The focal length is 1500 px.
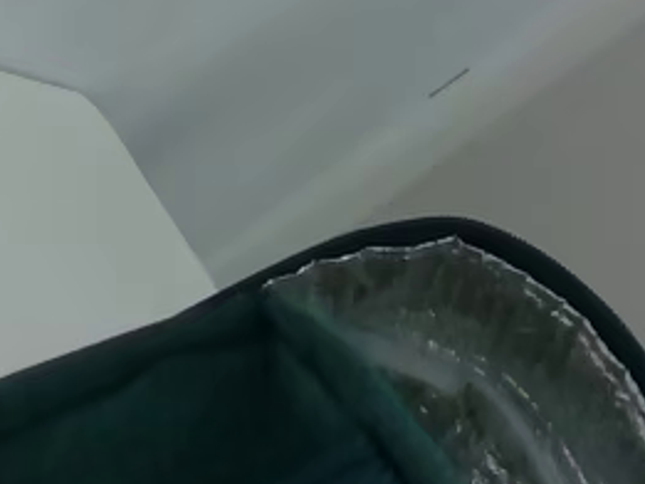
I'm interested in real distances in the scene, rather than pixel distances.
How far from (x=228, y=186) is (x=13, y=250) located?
22.03 inches

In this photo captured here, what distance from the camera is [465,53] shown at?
1218 millimetres

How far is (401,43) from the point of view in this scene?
1.081m

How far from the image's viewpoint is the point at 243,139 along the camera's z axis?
1074 millimetres

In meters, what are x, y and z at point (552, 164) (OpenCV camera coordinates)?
(0.221, -0.076, 1.489)

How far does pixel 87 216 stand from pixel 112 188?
0.200ft

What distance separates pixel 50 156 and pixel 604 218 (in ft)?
2.853

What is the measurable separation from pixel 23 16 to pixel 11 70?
5.6 centimetres

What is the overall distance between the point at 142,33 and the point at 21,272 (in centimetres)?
21.7

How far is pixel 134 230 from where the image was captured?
2.506 ft

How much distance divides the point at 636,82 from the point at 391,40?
0.479 meters

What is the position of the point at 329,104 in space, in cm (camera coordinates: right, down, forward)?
(0.6, -10.2, 112.2)

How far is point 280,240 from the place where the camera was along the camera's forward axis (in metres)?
1.450

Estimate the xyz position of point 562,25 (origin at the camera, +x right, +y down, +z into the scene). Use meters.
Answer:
(0.204, -0.186, 1.317)

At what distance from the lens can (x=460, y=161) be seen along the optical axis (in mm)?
1501

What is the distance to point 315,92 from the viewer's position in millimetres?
1067

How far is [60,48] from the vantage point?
29.25 inches

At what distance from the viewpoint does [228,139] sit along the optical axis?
1.054 meters
